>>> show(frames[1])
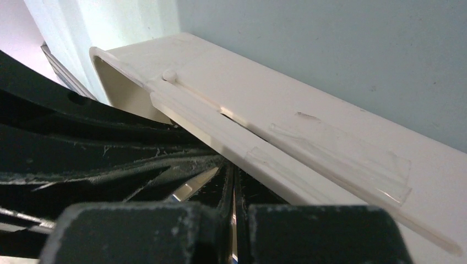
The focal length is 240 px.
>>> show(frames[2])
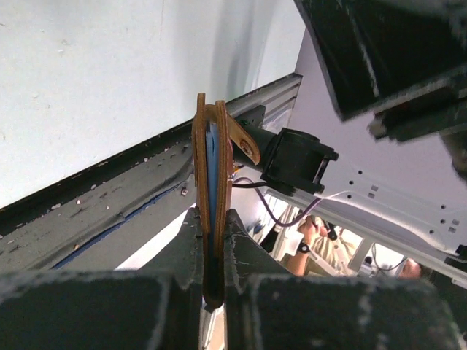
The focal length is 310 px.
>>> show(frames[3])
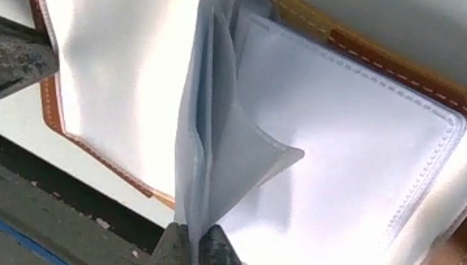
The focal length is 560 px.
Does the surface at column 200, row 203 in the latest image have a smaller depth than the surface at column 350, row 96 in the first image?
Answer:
no
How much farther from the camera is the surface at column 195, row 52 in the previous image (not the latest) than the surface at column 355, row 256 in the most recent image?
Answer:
16.6 cm
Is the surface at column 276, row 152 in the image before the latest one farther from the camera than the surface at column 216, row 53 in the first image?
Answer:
yes
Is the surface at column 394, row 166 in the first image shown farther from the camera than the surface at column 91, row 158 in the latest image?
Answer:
no
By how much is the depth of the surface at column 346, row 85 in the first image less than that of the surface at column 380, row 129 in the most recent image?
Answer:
2.7 cm
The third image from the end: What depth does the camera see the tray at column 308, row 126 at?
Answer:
9.5 cm
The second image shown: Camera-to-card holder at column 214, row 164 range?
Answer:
11.4 cm
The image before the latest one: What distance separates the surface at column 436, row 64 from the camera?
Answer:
13.8 cm
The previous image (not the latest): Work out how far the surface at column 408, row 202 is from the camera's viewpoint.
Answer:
41.7 cm
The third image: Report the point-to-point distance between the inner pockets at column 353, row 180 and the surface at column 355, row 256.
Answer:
2.9 cm
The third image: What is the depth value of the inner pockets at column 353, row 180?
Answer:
14.4 cm
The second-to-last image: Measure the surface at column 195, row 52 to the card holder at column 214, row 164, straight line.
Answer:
25.0 cm
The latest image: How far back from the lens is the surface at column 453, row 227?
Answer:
14.0 cm
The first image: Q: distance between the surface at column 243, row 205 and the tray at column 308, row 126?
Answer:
4.2 cm
